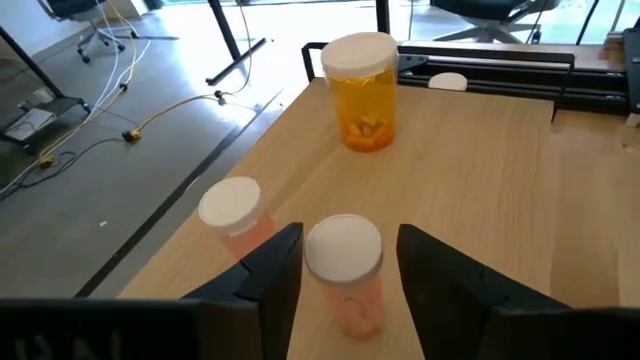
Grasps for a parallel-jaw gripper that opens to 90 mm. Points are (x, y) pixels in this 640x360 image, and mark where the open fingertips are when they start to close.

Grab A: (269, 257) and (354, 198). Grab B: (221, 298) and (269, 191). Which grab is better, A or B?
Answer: B

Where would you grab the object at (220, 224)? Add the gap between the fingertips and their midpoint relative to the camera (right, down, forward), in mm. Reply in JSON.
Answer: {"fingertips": [[206, 268], [296, 210]], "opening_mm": 49, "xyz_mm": [-33, 26, 154]}

